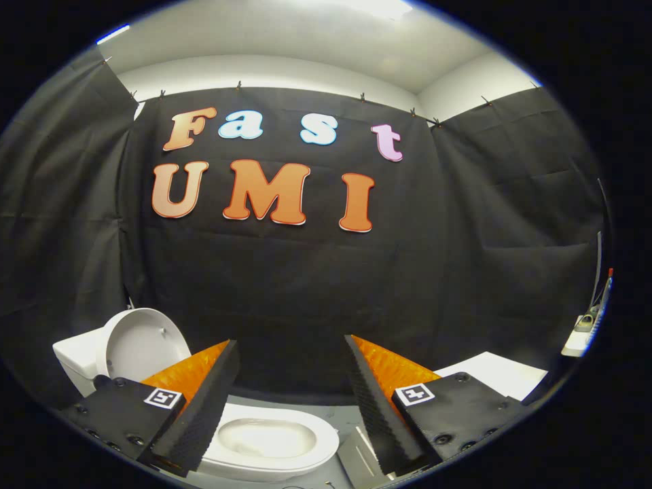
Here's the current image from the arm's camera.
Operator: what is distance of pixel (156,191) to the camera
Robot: About 975 millimetres.
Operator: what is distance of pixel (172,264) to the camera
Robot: About 959 millimetres.
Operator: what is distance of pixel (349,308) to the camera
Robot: About 1067 millimetres.
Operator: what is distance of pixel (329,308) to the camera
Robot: About 1052 millimetres.
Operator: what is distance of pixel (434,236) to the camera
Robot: About 1189 millimetres.
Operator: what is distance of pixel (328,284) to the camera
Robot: About 1061 millimetres.
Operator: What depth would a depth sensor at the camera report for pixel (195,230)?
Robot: 987 millimetres.
